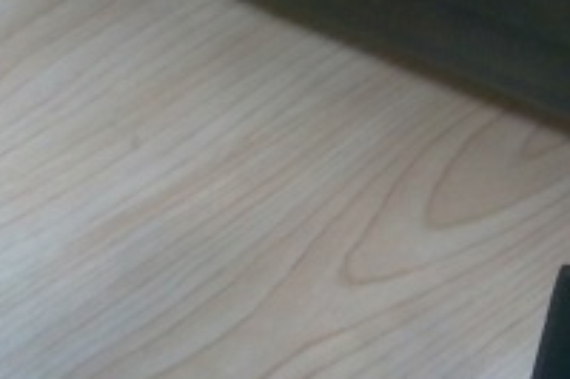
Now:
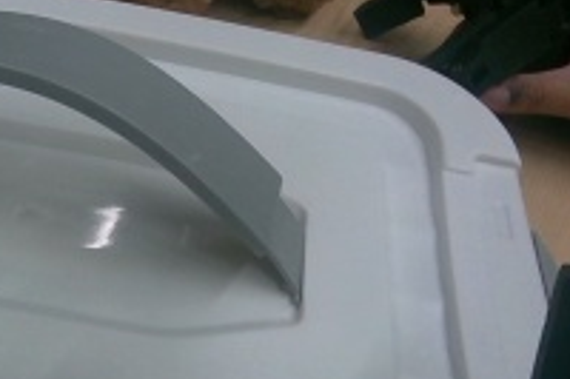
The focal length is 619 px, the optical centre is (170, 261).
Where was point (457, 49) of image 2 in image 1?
out of view
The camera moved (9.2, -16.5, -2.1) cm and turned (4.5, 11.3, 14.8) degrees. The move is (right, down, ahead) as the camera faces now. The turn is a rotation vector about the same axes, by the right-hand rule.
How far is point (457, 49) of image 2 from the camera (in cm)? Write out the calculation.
In image 1: out of view, so can't triangulate
Estimated depth ≈ 32.6 cm
